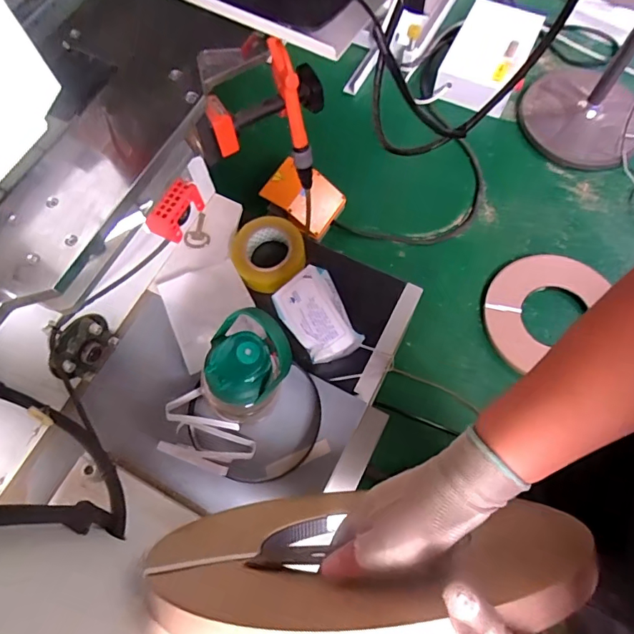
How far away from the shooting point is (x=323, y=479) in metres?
0.704

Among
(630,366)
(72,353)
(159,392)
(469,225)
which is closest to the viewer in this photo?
(630,366)

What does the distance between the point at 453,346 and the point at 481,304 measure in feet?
0.543

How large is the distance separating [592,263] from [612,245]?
0.125 metres

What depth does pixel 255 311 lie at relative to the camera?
1.814 ft

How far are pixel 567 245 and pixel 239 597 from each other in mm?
1657

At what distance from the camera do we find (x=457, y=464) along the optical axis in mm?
333

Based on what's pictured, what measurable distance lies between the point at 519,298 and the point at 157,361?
1150 millimetres

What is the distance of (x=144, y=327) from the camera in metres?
0.799

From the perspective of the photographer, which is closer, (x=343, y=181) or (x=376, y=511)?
(x=376, y=511)

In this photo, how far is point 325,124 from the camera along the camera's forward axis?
1552 mm

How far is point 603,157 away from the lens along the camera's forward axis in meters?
1.821

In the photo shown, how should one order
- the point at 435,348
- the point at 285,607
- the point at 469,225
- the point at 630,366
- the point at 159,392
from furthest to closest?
1. the point at 469,225
2. the point at 435,348
3. the point at 159,392
4. the point at 285,607
5. the point at 630,366

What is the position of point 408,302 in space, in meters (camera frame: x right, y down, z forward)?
(0.160, -0.026, 0.820)

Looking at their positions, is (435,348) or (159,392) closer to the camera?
(159,392)

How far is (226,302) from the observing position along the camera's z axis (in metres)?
0.790

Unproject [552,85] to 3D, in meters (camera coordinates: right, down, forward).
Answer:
(0.936, -0.919, 1.855)

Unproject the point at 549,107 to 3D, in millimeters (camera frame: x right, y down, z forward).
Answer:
(914, -822, 1833)

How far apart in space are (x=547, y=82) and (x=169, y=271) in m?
1.778

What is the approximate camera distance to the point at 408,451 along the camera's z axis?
4.135 ft

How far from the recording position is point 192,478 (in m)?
0.705

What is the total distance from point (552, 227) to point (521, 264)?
286 mm

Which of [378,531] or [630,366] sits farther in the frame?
[378,531]
